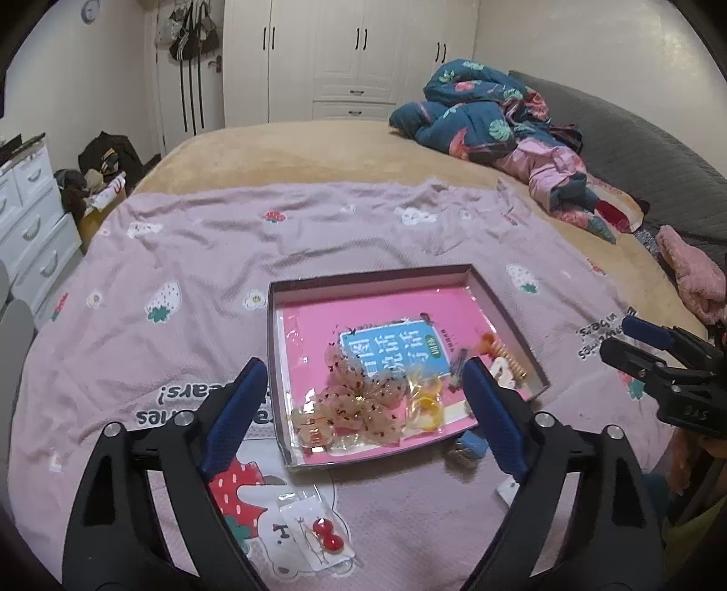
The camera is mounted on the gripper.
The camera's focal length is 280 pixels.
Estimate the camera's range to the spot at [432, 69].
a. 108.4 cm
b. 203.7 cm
b

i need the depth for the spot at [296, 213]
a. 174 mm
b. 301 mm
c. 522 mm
c

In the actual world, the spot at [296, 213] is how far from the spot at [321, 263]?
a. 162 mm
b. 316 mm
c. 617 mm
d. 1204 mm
a

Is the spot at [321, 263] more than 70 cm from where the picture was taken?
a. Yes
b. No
b

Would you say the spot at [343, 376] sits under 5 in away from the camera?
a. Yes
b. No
b

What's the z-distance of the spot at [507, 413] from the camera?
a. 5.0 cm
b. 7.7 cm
b

